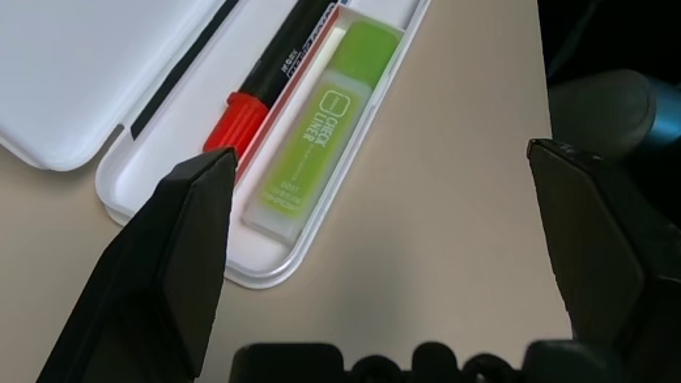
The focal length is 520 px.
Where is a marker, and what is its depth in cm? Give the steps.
Position in the image: (249, 105)
Endpoints: (264, 52), (294, 71)
Span in pixels = √((294 − 264)² + (71 − 52)²) = 36 px
Real span ≈ 1.6 cm
Distance from the camera = focal length × real span / span in pixels = 520 × 1.6 / 36 = 23.1 cm
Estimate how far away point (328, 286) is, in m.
0.20
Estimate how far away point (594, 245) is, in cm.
9.2
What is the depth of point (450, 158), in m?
0.24
